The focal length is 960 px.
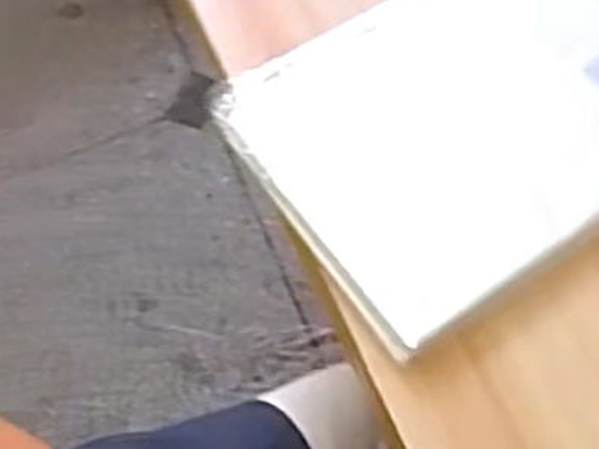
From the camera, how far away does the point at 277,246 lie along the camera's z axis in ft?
4.832

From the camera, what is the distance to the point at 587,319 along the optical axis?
0.539 metres

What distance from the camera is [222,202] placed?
4.980ft

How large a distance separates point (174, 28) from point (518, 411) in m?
1.286

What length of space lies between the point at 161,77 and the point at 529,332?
1.202m

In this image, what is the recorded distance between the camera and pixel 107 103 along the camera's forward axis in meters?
1.621

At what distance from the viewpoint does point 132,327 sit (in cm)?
144.8

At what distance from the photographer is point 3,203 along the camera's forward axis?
155.2cm

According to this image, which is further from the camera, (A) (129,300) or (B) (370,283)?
(A) (129,300)

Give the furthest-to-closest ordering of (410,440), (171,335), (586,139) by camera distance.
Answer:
(171,335) > (586,139) > (410,440)

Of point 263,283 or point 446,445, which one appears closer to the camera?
point 446,445

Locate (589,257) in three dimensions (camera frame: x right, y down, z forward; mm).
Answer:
(166, 19, 551)

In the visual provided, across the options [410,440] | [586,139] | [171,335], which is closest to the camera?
[410,440]

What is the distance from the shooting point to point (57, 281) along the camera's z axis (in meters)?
1.493

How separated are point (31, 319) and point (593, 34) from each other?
3.526 feet

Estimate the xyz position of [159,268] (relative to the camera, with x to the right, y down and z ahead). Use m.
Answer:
(-0.213, 0.066, 1.483)

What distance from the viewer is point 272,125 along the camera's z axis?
1.986 feet

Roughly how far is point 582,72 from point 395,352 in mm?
222

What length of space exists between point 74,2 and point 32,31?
9.0cm

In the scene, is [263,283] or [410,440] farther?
[263,283]

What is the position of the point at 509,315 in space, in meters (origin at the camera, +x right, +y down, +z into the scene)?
(0.118, 0.051, 0.543)

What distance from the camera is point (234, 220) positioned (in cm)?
150.1

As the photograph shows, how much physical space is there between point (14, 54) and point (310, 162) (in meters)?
1.255
